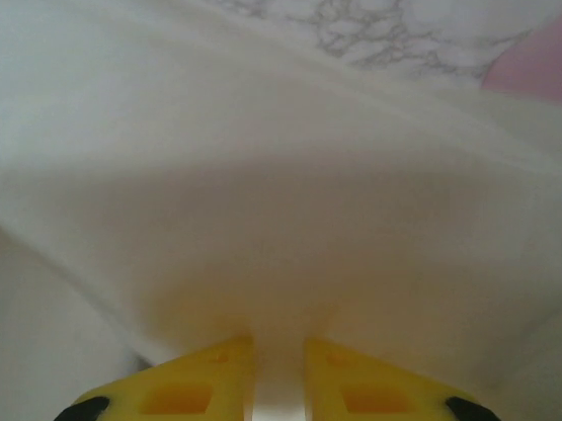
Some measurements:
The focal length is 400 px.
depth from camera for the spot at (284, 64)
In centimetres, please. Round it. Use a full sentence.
The spot at (284, 64) is at a depth of 31 centimetres.
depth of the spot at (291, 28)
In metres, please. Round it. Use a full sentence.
The spot at (291, 28) sits 0.30 metres from the camera.
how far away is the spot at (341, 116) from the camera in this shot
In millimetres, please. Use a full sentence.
The depth of the spot at (341, 116) is 305 millimetres.
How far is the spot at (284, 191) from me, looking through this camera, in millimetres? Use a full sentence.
The spot at (284, 191) sits 297 millimetres from the camera.
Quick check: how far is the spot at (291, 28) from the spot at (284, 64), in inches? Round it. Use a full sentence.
From the spot at (291, 28) to the spot at (284, 64) it is 1 inch.
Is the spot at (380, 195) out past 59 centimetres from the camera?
no
